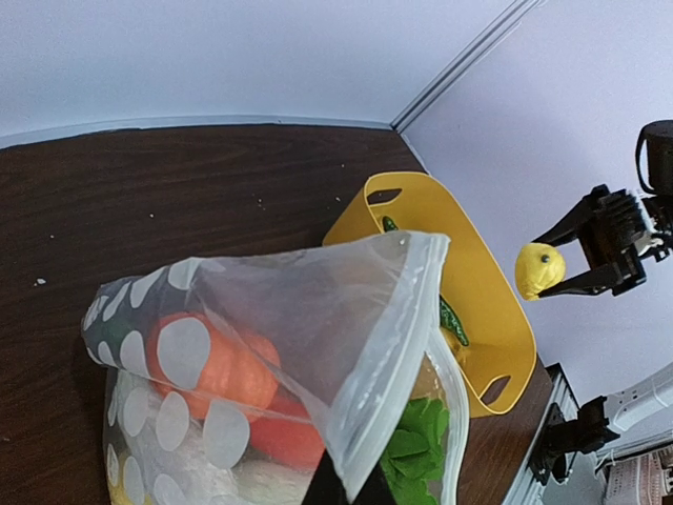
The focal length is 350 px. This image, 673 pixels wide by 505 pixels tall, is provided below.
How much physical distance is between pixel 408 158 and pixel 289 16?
432 mm

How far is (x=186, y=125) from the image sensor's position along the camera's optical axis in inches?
16.74

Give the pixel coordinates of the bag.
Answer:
[315, 316]

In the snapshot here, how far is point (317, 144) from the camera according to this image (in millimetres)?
574

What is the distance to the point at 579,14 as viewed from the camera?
0.496m

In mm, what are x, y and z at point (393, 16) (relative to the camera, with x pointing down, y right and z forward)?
(-404, 80, 480)

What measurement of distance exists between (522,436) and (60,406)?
659mm

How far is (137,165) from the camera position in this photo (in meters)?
0.352

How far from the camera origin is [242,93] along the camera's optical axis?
1.557 ft

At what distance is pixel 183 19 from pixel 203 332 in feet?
1.197

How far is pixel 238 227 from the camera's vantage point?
39.8 centimetres

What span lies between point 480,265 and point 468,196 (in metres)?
0.331

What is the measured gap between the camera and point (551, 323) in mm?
729

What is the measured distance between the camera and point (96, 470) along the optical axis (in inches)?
7.76

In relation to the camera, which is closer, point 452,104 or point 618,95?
point 618,95

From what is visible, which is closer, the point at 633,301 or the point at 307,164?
the point at 307,164

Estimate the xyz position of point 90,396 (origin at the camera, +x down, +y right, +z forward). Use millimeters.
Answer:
(108, -208, 224)

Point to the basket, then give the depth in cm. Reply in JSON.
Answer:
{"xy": [473, 274], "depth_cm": 50.9}

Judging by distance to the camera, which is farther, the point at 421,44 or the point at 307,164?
the point at 421,44
